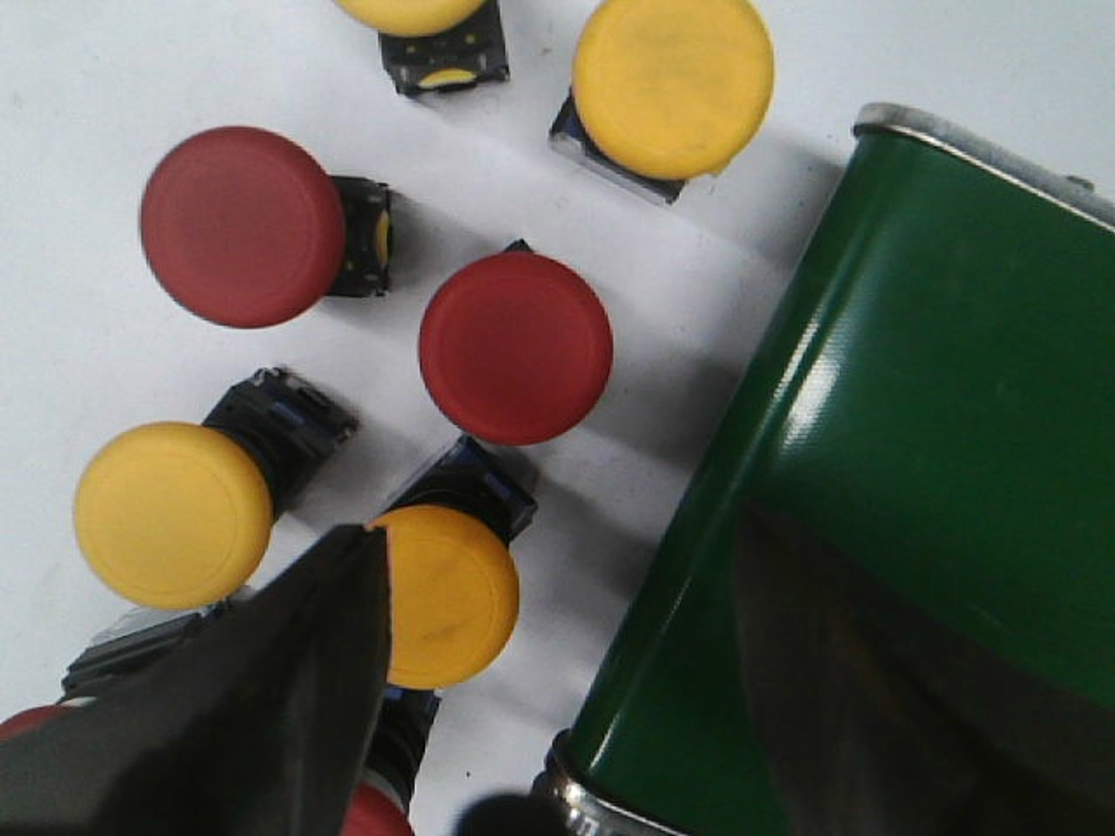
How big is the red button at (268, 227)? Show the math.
Actual span ~ 3.8 cm
Opposite edges: (141, 227), (344, 227)
Apparent span = 344 - 141 = 203 px
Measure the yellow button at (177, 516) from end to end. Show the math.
Actual span ~ 3.7 cm
Opposite edges: (75, 516), (270, 516)
Apparent span = 270 - 75 = 195 px
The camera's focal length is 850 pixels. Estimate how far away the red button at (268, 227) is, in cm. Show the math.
Depth = focal length * actual span / apparent span = 850 * 3.8 / 203 = 15.9 cm
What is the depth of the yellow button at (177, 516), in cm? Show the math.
Depth = focal length * actual span / apparent span = 850 * 3.7 / 195 = 16.1 cm
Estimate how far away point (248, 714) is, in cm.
7.4
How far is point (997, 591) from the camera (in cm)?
18.0
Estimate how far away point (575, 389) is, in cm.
16.8
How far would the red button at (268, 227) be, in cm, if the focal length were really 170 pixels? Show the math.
Depth = focal length * actual span / apparent span = 170 * 3.8 / 203 = 3.2 cm
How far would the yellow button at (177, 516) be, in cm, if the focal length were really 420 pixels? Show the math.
Depth = focal length * actual span / apparent span = 420 * 3.7 / 195 = 8.0 cm
